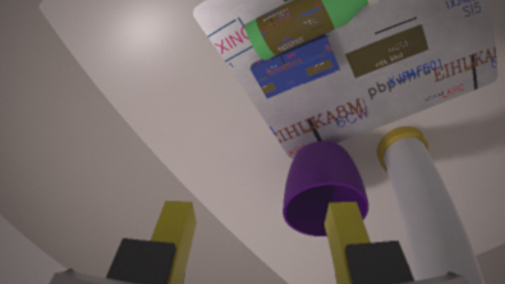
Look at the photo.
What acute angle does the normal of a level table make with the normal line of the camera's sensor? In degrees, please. 38
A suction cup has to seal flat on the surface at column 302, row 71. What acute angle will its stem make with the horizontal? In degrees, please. 90
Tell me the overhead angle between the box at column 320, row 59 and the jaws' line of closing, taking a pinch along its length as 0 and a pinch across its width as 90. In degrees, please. 28
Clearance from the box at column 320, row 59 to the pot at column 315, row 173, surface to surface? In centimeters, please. 10
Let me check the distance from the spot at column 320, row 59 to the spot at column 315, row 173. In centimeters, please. 15
